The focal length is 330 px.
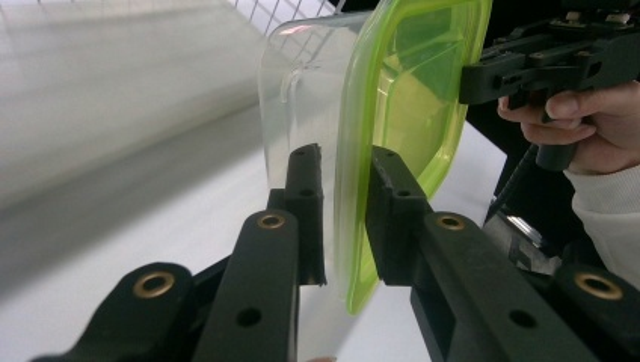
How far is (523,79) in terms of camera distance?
199 millimetres

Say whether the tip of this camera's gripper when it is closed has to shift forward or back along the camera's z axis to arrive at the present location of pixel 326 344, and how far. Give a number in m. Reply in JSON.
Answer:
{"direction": "forward", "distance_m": 0.117}

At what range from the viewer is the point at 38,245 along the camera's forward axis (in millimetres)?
184

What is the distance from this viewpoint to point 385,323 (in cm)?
25.5

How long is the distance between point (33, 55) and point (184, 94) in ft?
0.343

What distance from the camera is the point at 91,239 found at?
198mm

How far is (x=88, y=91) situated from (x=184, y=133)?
7.3 cm

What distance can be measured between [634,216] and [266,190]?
29.8 cm

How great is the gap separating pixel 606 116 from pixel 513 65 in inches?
3.36

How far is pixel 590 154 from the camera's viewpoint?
9.94 inches

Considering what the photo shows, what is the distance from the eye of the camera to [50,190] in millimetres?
201

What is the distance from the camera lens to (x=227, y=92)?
30.9cm

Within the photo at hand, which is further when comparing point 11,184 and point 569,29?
point 569,29

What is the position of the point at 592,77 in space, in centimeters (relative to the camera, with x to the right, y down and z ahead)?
(15.6, -5.9, 18.6)

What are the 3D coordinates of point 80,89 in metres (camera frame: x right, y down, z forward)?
(-0.177, -0.068, 0.240)

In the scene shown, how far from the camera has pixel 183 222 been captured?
0.231 m

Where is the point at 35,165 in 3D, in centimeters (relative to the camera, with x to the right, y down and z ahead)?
(-17.2, -1.0, 19.6)

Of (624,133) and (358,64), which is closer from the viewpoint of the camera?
(358,64)

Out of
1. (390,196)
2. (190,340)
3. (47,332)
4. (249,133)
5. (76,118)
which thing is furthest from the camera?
(249,133)

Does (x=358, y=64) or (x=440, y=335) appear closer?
(x=440, y=335)

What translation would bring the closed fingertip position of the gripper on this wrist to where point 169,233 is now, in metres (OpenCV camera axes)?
(-0.107, 0.040, 0.114)

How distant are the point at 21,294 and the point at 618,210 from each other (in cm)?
41.2

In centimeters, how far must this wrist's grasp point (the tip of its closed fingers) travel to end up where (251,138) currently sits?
21.5

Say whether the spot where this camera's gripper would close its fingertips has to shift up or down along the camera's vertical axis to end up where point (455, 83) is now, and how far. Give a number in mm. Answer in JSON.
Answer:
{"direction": "up", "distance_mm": 55}

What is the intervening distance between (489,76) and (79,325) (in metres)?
0.269

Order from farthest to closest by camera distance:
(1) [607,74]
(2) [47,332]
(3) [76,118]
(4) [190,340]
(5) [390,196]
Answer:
(3) [76,118] > (1) [607,74] > (2) [47,332] > (5) [390,196] > (4) [190,340]

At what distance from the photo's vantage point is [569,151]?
9.91 inches
